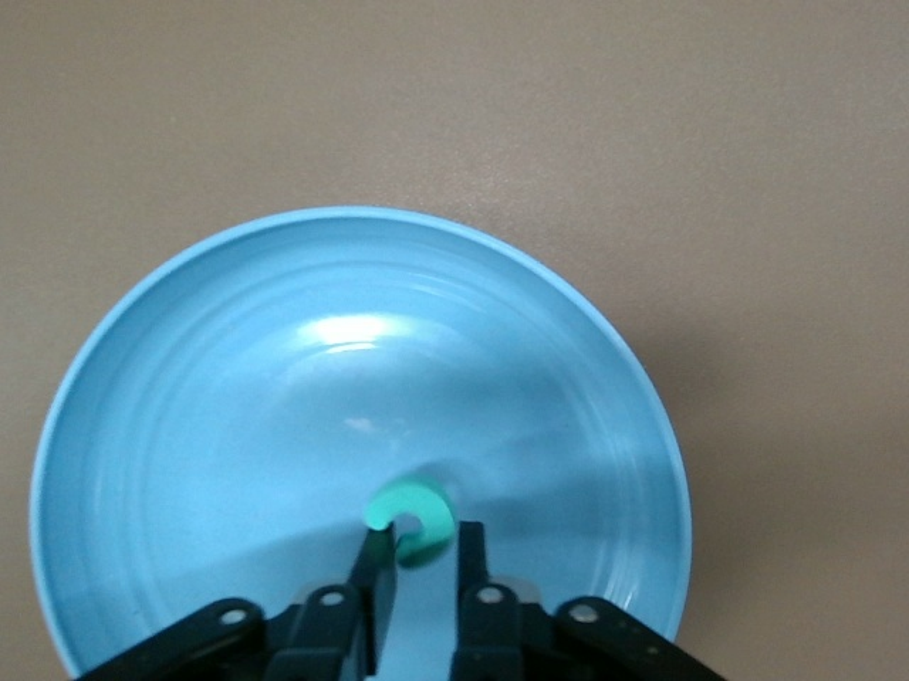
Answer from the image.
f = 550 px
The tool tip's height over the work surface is 2.3 centimetres.
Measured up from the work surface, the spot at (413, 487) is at 3.6 centimetres.
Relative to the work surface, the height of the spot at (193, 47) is 0.0 centimetres.
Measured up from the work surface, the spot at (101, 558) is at 1.7 centimetres.
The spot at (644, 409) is 2.4 centimetres above the work surface.
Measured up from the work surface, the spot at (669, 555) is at 2.4 centimetres.
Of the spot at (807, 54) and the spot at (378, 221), the spot at (807, 54) is lower.
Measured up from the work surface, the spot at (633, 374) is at 2.5 centimetres.
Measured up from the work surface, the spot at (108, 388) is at 1.8 centimetres.
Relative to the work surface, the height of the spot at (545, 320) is 1.6 centimetres.
